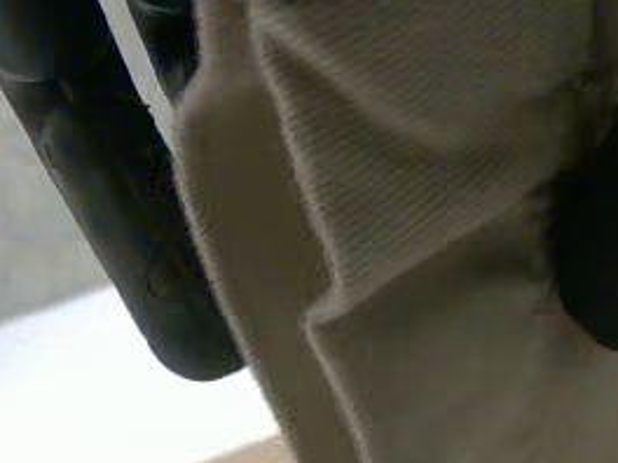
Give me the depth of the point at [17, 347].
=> ~73.1 cm
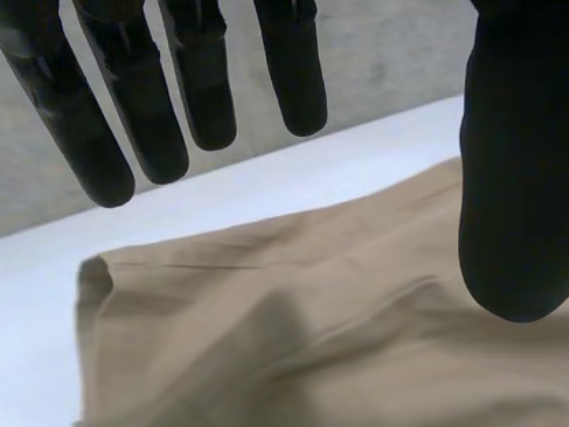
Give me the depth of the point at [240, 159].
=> ~81.4 cm
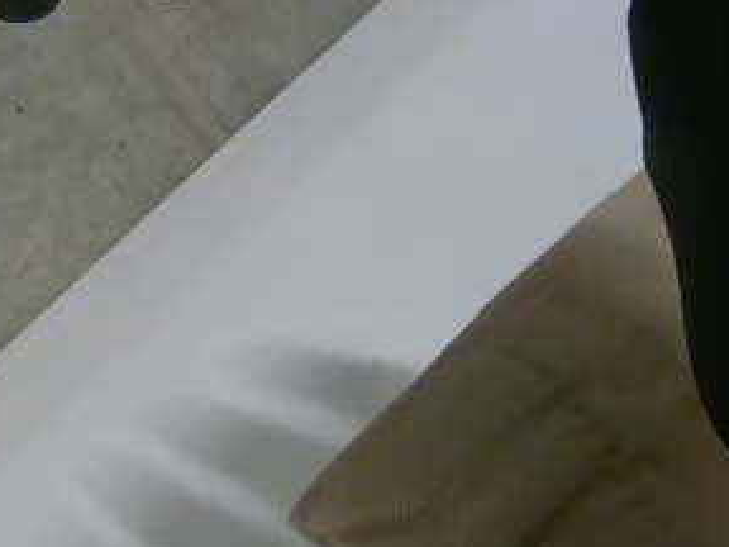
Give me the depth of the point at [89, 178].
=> ~53.5 cm
